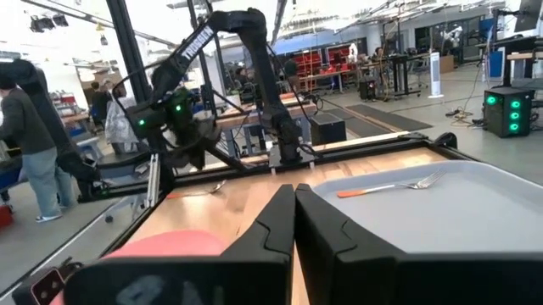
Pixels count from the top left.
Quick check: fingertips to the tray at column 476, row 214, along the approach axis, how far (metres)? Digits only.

0.258

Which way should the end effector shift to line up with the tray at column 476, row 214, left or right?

right

